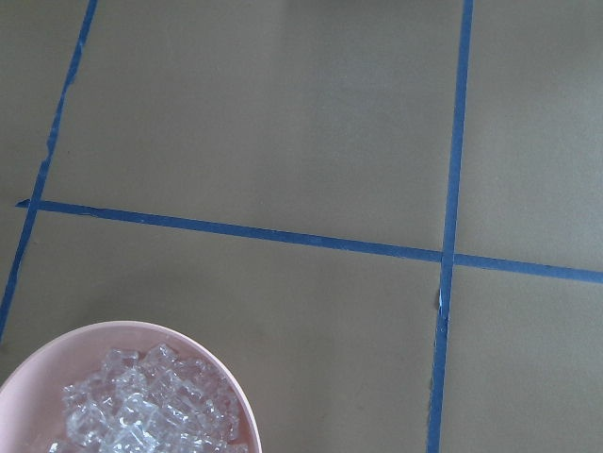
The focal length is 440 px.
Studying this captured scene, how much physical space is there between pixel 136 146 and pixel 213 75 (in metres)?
0.11

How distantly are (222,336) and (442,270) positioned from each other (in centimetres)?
20.6

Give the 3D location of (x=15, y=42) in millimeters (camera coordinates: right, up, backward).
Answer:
(-314, 199, -474)

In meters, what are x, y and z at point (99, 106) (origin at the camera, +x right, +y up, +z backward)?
(-0.210, 0.123, -0.450)

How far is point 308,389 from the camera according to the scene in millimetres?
378

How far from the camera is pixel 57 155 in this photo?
0.44 metres

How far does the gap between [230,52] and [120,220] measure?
0.20 m

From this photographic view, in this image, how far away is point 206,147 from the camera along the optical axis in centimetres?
43.3

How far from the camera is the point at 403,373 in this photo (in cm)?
37.6

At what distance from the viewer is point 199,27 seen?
463 mm

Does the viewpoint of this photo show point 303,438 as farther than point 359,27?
No

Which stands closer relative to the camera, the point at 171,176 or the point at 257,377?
the point at 257,377

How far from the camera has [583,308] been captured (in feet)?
1.24

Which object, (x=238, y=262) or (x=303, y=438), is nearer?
(x=303, y=438)

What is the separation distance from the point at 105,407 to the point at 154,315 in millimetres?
85

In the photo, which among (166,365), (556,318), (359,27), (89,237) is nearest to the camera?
(166,365)

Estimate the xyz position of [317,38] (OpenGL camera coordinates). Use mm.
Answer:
(16, 193, -451)

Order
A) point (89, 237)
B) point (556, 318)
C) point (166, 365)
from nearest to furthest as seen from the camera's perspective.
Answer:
point (166, 365) < point (556, 318) < point (89, 237)

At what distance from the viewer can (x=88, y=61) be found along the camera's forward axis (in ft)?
1.52

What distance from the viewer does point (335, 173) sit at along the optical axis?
41.8 centimetres

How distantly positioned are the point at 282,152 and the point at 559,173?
0.26 m

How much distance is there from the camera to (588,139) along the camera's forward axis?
0.41 meters

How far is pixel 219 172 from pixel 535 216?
0.981 feet
